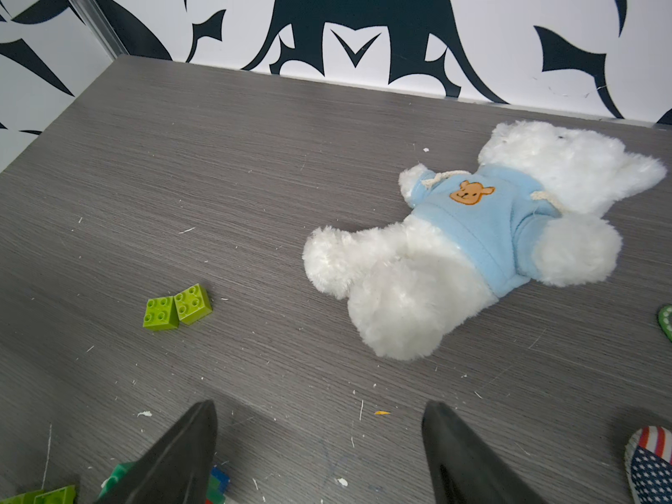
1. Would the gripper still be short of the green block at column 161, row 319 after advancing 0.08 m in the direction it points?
yes
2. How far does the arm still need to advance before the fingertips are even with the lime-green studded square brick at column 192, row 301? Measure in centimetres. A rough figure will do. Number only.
20
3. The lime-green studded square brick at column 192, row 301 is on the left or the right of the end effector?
left
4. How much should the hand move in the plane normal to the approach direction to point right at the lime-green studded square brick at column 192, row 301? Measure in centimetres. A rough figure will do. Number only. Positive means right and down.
(-15, 10)
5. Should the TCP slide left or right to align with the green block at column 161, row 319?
left
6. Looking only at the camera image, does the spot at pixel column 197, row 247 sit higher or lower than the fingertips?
higher
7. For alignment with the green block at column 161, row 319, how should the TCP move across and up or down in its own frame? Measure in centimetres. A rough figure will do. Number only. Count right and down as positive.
(-19, 12)
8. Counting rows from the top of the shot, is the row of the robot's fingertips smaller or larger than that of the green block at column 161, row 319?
larger
